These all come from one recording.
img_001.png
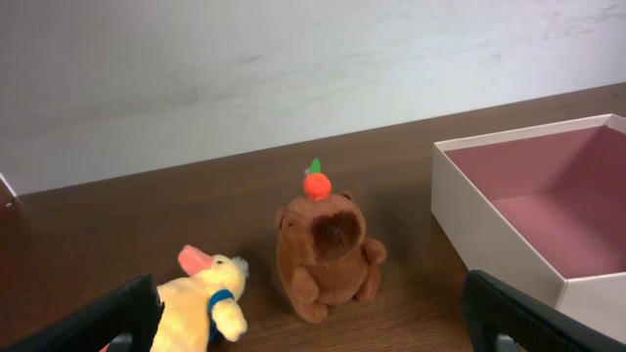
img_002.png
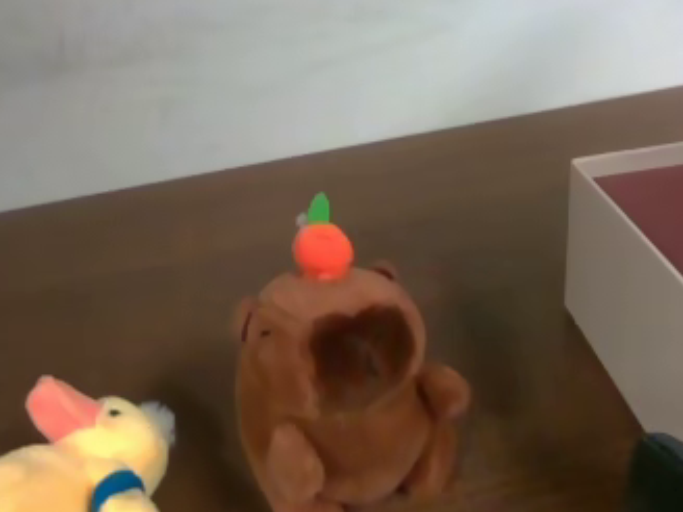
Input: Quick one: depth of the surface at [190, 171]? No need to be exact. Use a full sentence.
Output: In camera coordinates, the surface at [190, 171] has a depth of 62 cm.
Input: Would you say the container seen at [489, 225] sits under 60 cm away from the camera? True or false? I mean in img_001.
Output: true
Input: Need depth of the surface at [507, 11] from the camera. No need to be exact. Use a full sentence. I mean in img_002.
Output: The distance between the lens and the surface at [507, 11] is 59 cm.
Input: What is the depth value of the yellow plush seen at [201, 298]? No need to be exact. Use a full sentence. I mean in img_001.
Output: The yellow plush seen at [201, 298] is at a depth of 26 cm.
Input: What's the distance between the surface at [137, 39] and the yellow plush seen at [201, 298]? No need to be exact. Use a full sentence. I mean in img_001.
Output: In the real scene, the surface at [137, 39] and the yellow plush seen at [201, 298] are separated by 46 cm, point to point.
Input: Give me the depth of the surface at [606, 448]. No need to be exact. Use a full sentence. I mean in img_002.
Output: The surface at [606, 448] lies at roughly 31 cm from the camera.
